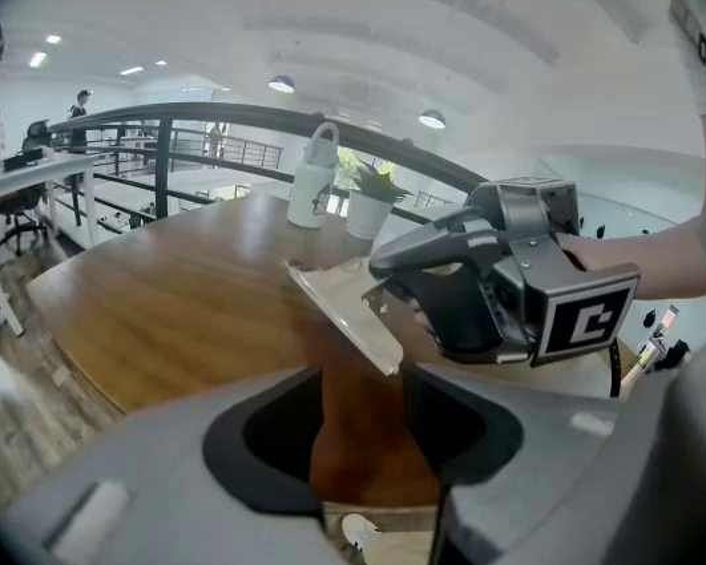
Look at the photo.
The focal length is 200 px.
### what is distance of the white handled mug seen at (x=314, y=192) to the camera
Options: 1287 mm | 371 mm | 691 mm | 2396 mm
371 mm

### Is the camera closer to the surface at (x=226, y=346) than to the white pot seen at (x=372, y=197)?
Options: Yes | No
Yes

### Distance of the surface at (x=475, y=117) from the lens?
Options: 3074 mm | 1986 mm | 1283 mm | 4759 mm
3074 mm

### how far is it the surface at (x=475, y=117) to the white pot seen at (x=372, y=197)
Options: 488 mm | 2310 mm | 1062 mm | 5023 mm
5023 mm

### The surface at (x=351, y=137) further away than the surface at (x=294, y=290)?
Options: Yes | No
Yes

### I need to know which of the surface at (x=368, y=138) and the surface at (x=189, y=278) is farther from the camera.
Options: the surface at (x=368, y=138) | the surface at (x=189, y=278)
the surface at (x=368, y=138)

### Is the surface at (x=460, y=342) less than 300 mm out from the lens?
Options: Yes | No
Yes

